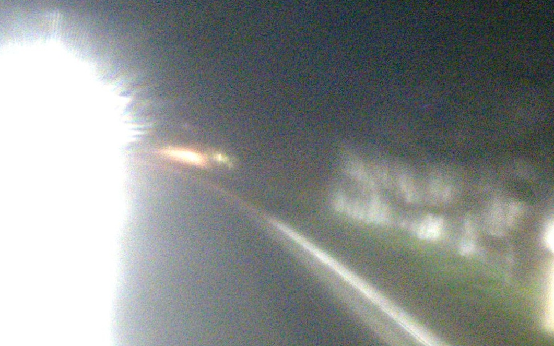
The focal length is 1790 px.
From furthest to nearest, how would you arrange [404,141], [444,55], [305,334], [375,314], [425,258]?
[404,141] > [444,55] > [425,258] > [375,314] > [305,334]

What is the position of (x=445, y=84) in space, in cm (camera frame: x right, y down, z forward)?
(206, -107, 2187)

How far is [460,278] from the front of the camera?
16038 mm

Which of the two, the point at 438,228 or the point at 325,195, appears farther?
the point at 325,195

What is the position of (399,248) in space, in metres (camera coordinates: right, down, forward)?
(1.39, 0.85, 20.36)

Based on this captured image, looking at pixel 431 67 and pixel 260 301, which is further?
pixel 431 67

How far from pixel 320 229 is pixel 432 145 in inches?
152

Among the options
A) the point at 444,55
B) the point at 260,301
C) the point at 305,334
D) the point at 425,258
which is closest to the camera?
the point at 305,334

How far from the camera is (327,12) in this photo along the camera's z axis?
2778 inches

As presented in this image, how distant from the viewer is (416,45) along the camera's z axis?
25.4m

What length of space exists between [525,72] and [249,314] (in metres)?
3.77

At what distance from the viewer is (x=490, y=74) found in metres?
18.8

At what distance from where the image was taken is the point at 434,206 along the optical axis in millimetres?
21497

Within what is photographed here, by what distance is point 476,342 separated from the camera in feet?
40.3

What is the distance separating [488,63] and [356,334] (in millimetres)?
6384

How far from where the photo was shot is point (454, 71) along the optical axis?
2138 centimetres

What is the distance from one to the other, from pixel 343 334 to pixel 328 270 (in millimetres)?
5795

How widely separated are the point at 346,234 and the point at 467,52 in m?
4.44

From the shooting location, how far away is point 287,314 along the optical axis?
15004 millimetres

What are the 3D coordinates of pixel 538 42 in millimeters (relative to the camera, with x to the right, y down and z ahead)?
(2483, -1241, 17122)

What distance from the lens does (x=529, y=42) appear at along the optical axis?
17263 mm

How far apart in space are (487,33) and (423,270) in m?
3.61

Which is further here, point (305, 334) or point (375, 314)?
point (375, 314)
